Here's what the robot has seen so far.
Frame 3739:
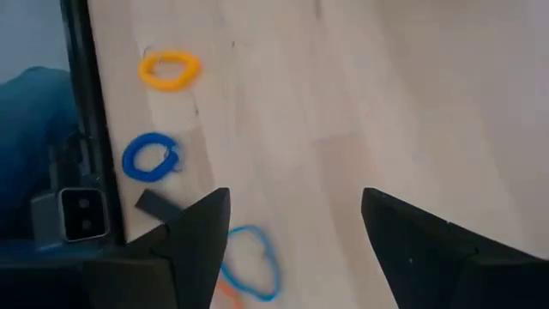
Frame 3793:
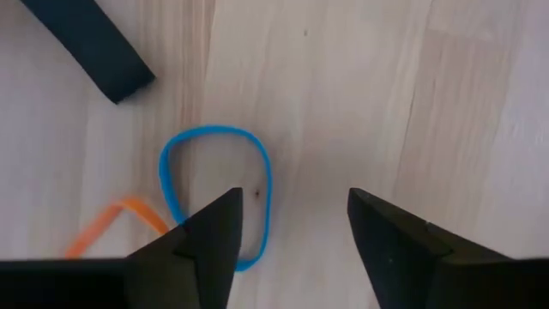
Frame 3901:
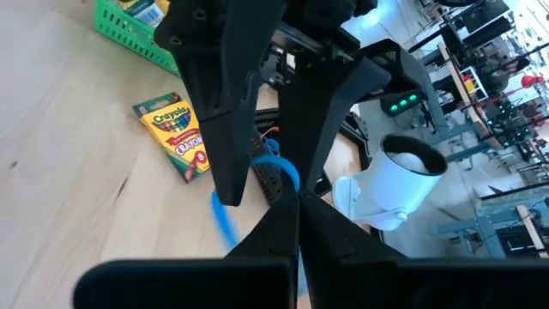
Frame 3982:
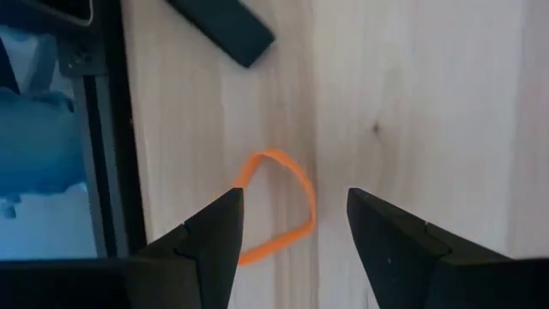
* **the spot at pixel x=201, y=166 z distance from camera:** 14.8 cm
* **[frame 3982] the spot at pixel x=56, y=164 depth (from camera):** 15.2 cm
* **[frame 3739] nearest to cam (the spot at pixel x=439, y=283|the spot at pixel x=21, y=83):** the spot at pixel x=439, y=283
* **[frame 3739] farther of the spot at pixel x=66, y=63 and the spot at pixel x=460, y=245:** the spot at pixel x=66, y=63
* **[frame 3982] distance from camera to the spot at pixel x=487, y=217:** 13.9 cm
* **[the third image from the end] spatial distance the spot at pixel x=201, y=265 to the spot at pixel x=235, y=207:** 2.8 cm
